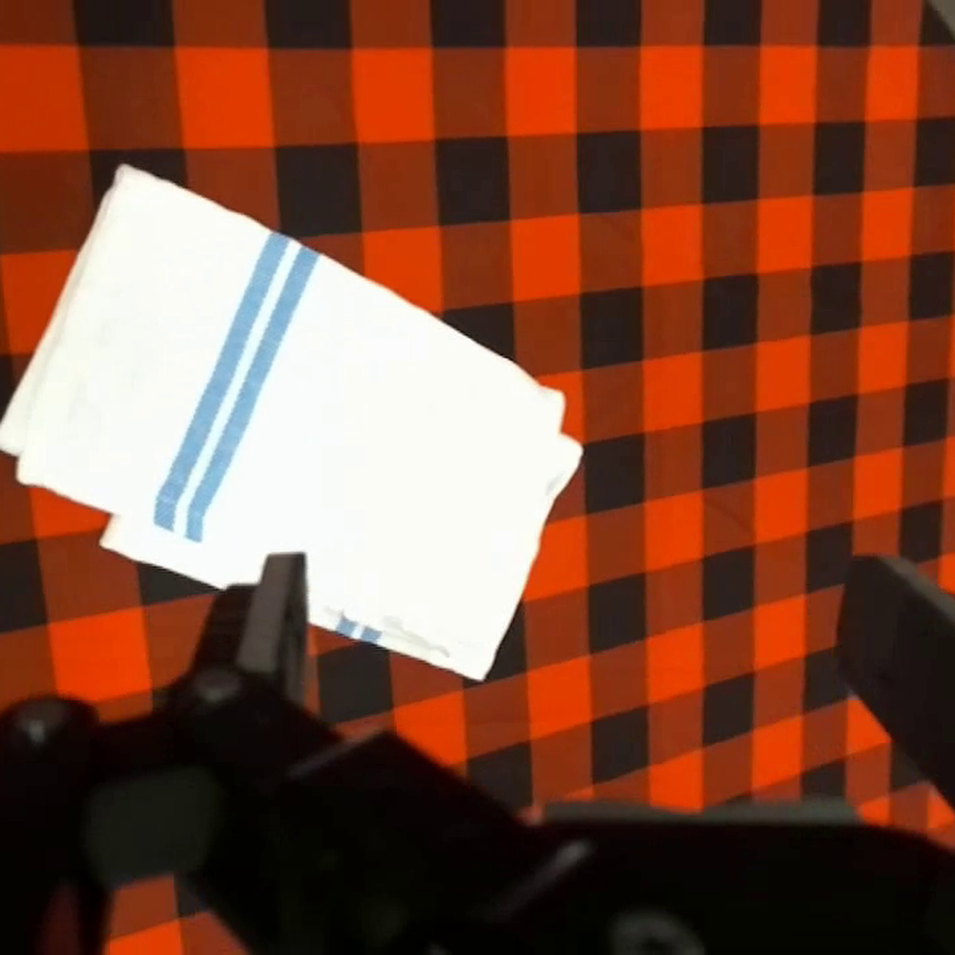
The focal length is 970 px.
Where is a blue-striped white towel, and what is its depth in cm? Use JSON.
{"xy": [360, 423], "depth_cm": 46.0}
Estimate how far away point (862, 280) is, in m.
0.58
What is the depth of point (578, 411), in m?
0.51
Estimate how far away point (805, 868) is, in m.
0.09
